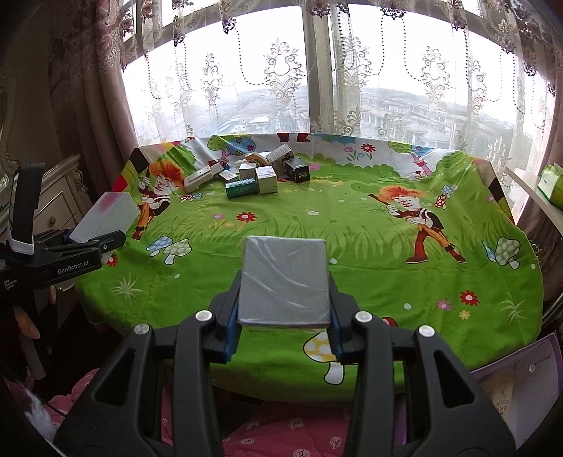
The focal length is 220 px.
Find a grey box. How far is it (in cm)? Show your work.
Location: (284, 281)
Edges: (241, 279), (327, 284)
Size in pixels = sqrt((327 - 241)^2 + (284 - 279)^2) = 86 px
Real size ≈ 3.9 cm
Depth = focal length * real size / size in pixels = 220 * 3.9 / 86 = 10.0 cm
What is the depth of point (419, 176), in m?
0.483
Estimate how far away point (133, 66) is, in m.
0.528
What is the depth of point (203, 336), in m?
0.068
